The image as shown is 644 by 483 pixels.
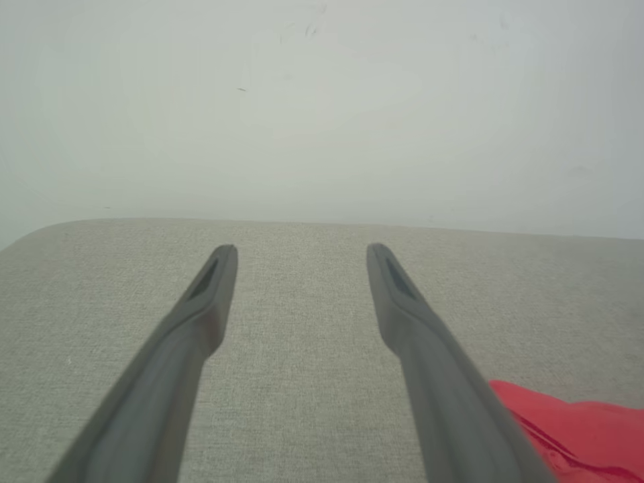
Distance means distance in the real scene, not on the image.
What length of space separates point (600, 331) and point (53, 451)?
441 mm

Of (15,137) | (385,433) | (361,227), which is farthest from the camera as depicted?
(15,137)

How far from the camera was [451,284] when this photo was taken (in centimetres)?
35.4

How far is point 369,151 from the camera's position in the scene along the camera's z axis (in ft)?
1.920

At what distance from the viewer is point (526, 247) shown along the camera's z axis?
1.464 feet

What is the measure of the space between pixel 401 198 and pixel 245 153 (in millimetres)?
304

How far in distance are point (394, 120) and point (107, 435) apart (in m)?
0.585

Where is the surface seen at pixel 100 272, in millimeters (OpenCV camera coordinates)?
(-233, 33, 336)

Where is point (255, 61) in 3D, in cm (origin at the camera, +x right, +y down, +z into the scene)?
(-10.6, -28.6, 50.6)

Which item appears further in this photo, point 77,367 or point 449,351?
point 77,367

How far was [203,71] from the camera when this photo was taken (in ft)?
1.671

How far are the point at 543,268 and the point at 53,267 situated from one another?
56.0 cm

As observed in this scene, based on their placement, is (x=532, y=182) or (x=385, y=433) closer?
(x=385, y=433)

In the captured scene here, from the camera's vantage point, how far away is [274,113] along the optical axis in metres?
0.545

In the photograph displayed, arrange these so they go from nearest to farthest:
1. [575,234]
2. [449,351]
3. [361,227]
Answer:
1. [449,351]
2. [361,227]
3. [575,234]

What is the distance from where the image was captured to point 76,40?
0.478 meters

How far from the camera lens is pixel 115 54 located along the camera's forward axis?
0.491 m

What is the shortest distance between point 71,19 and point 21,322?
18.55 inches

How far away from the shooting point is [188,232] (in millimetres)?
433

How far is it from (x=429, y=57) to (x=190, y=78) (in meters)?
0.386

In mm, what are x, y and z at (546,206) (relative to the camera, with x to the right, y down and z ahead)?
(451, -71, 659)

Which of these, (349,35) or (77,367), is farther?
(349,35)

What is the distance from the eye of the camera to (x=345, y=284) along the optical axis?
1.126ft
